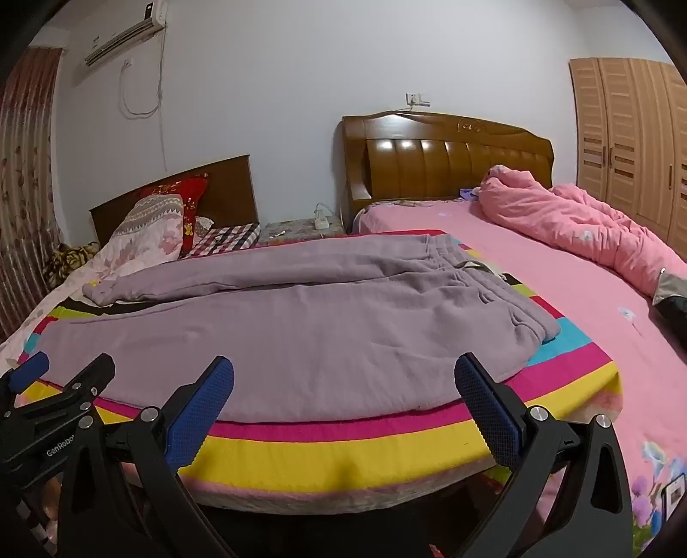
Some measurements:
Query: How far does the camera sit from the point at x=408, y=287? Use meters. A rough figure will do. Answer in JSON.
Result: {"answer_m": 0.36}
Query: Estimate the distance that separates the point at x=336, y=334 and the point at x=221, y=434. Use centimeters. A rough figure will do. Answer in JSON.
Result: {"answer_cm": 16}
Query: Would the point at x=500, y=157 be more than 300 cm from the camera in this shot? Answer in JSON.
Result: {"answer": false}
